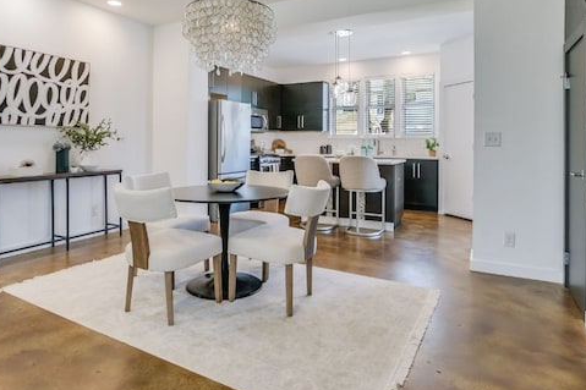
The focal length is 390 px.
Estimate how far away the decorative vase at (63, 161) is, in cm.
412.9
